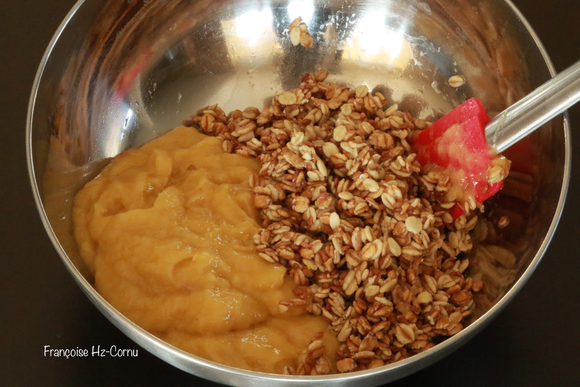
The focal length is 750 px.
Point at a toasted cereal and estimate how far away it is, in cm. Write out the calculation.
Position in the image: (355, 218)
Edges: (291, 26), (427, 349)
Size in the image = sqrt((427 - 291)**2 + (349 - 26)**2) = 350 px
Physical size ~ 17.6 cm
Distance = focal length * physical size / size in the image = 750 * 17.6 / 350 = 37.7 cm
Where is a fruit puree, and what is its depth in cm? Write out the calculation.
Position in the image: (192, 254)
Edges: (111, 162), (292, 366)
Size in the image = sqrt((292 - 111)**2 + (366 - 162)**2) = 273 px
Physical size ~ 12.9 cm
Distance = focal length * physical size / size in the image = 750 * 12.9 / 273 = 35.4 cm
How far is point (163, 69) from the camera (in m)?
0.424
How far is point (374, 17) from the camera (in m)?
0.436
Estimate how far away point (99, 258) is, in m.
0.354
